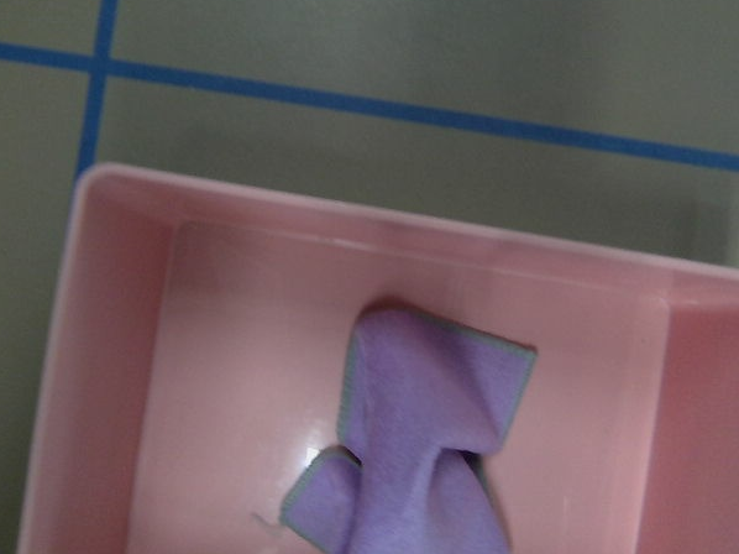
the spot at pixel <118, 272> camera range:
0.276 m
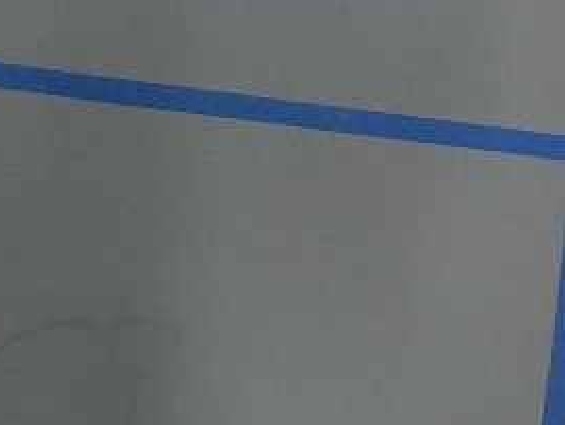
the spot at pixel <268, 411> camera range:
0.377 m
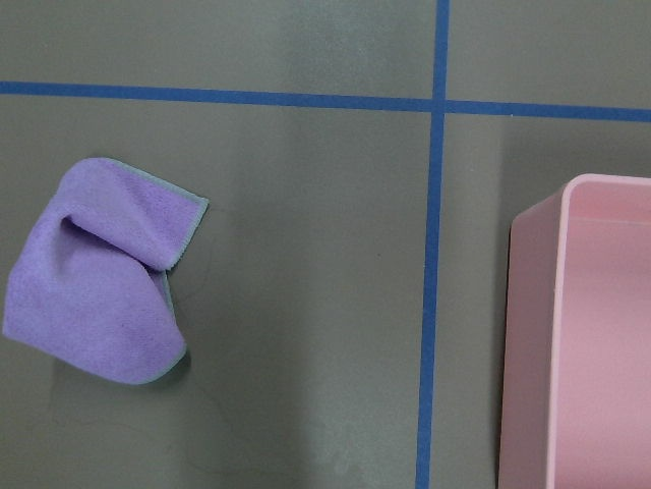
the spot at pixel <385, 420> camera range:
0.354 m
